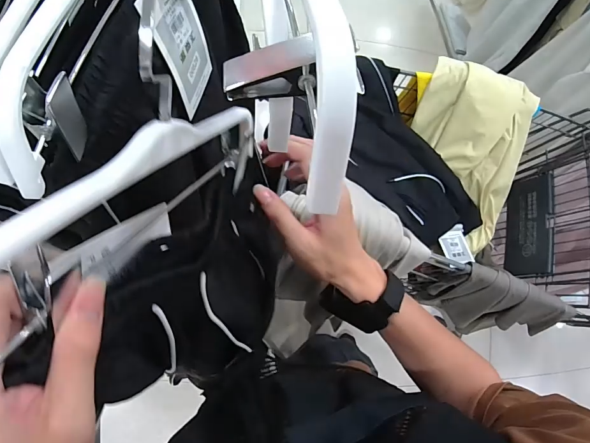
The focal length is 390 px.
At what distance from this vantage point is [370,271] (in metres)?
0.357

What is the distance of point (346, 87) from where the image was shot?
4.49 inches

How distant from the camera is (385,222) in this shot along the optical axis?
669 millimetres

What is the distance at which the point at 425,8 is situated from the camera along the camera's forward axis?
213.0 centimetres

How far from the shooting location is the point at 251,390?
387 mm

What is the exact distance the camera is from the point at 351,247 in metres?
0.350

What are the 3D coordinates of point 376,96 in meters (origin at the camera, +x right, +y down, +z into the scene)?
(0.188, -0.279, 0.834)

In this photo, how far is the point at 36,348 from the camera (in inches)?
4.84

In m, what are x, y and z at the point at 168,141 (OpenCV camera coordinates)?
(-0.068, -0.045, 0.206)

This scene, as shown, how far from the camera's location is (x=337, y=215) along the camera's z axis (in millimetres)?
338

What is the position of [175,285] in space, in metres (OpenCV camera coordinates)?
(-0.076, 0.041, 0.240)

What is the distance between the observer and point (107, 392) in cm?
18.6
